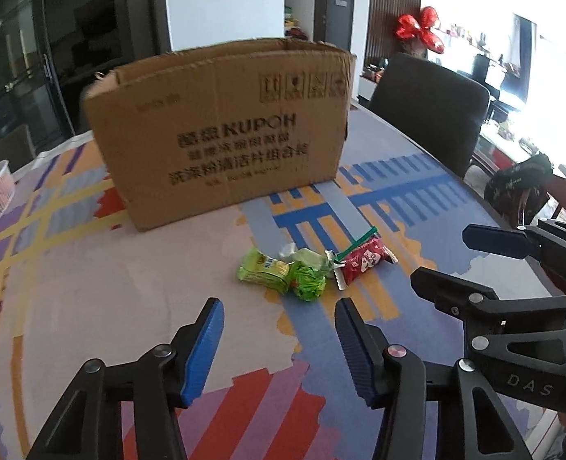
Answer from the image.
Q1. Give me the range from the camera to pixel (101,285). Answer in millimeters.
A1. I'd say 190 millimeters.

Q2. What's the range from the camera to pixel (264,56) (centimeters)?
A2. I'd say 15.5 centimeters.

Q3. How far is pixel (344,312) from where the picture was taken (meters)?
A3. 0.103 meters, roughly.

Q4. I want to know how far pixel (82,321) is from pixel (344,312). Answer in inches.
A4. Estimated: 8.7 inches.

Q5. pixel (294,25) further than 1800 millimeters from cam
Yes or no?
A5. yes

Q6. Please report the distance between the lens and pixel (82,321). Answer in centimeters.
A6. Somewhere near 16.2 centimeters.

